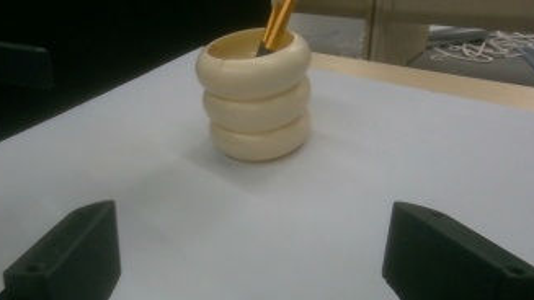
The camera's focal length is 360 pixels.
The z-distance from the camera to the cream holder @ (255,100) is 30.2 cm.
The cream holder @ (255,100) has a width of 9.5 cm.
